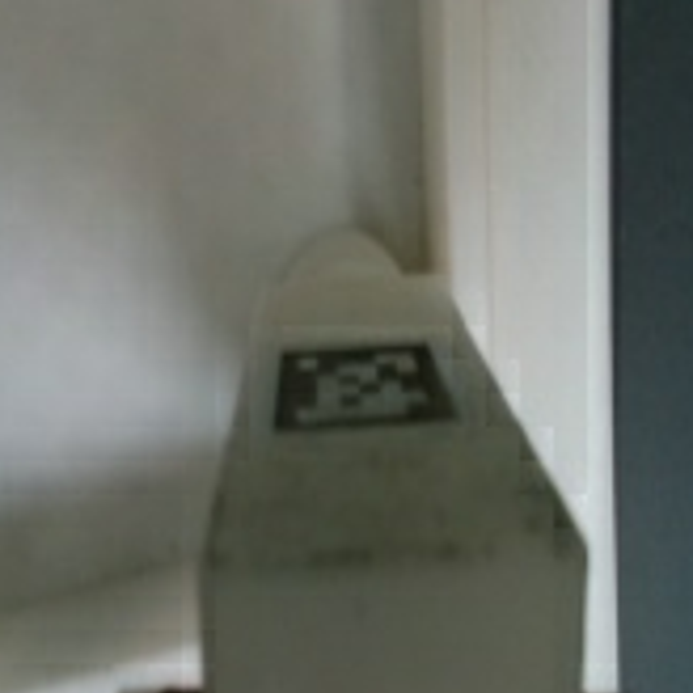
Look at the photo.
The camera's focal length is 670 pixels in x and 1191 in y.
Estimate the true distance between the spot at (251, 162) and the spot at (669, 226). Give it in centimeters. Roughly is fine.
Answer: 9 centimeters
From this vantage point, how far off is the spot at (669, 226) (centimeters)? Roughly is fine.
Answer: 14 centimeters
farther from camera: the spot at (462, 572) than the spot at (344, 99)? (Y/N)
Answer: N
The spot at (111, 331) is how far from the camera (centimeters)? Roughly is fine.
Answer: 13 centimeters
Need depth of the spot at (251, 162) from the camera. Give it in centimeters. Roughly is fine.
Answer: 13 centimeters
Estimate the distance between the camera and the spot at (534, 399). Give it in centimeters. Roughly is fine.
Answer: 12 centimeters
